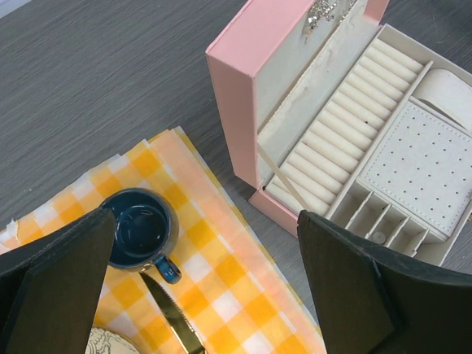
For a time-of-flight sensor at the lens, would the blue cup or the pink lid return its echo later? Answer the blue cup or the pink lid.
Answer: the blue cup
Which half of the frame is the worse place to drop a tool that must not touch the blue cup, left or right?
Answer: left
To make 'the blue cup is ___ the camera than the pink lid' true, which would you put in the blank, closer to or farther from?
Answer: farther from
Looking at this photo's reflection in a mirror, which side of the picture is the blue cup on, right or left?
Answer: right
